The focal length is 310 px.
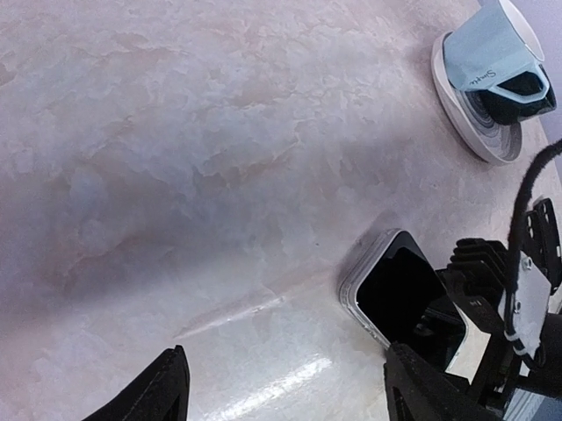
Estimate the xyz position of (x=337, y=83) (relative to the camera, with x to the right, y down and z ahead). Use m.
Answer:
(0.048, -0.109, 0.247)

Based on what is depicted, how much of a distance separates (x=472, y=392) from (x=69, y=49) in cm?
35.0

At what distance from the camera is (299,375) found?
194 millimetres

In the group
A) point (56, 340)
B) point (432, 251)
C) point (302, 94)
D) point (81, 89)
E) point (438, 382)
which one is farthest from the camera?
point (432, 251)

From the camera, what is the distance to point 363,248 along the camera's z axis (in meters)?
0.228

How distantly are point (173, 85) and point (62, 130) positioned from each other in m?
0.082

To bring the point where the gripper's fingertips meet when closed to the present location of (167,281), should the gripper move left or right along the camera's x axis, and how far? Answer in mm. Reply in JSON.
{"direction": "left", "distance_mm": 70}

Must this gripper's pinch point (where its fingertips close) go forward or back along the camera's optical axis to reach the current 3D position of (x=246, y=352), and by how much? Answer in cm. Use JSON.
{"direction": "forward", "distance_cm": 9.0}

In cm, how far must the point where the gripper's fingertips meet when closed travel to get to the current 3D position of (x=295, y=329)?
10.9

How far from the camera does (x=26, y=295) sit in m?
0.138

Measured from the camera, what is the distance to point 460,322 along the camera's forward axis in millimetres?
244

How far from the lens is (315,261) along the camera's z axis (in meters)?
0.212

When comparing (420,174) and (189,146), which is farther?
(420,174)

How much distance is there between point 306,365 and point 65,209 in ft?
0.614

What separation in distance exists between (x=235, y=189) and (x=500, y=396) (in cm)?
21.0

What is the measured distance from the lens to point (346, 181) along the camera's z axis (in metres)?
0.233

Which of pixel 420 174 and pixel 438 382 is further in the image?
pixel 420 174

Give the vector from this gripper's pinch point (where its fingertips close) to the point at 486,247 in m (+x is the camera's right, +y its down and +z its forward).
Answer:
(0.097, -0.033, 0.032)

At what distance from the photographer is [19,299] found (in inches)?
5.33

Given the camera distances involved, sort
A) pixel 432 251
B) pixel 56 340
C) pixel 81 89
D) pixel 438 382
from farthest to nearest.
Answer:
pixel 432 251 → pixel 81 89 → pixel 56 340 → pixel 438 382

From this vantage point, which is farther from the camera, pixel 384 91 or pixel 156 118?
pixel 384 91

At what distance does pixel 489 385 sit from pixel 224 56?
28.4cm

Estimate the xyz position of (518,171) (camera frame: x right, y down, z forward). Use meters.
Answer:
(0.346, -0.058, 0.360)

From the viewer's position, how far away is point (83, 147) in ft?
0.542

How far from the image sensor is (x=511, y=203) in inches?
13.13

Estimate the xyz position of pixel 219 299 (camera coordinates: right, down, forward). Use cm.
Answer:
(-3.8, 5.4, 18.4)

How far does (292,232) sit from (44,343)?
0.590 ft
